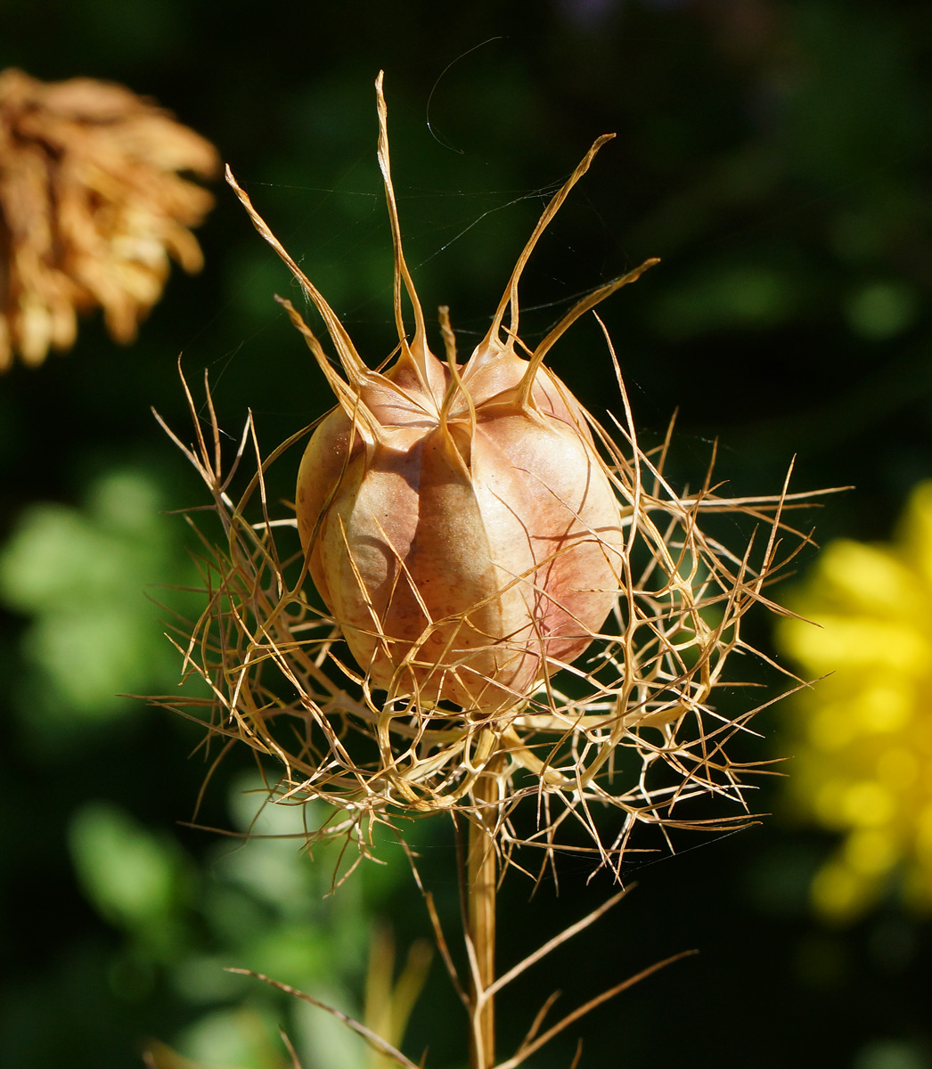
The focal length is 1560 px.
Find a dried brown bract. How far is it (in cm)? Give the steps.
Position in the image: (476, 594)
Edge pixels: (208, 396), (748, 813)
Apparent size = sqrt((748 - 208)**2 + (813 - 396)**2) = 682 px
Real size ~ 5.0 cm
Depth = focal length * real size / apparent size = 1560 * 5.0 / 682 = 11.4 cm
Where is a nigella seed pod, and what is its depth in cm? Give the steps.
Position in the image: (459, 502)
Edge pixels: (379, 80), (486, 716)
Apparent size = sqrt((486 - 379)**2 + (716 - 80)**2) = 645 px
Real size ~ 4.4 cm
Depth = focal length * real size / apparent size = 1560 * 4.4 / 645 = 10.6 cm
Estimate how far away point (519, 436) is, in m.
0.105
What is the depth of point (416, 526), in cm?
10.5
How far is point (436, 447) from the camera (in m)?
0.105
